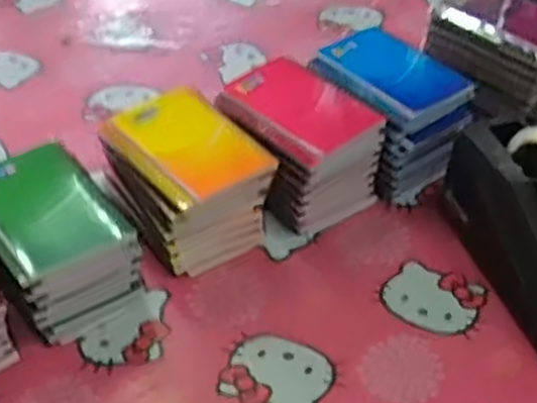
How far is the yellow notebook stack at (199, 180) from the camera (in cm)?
65.7
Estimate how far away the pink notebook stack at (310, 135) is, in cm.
69.8
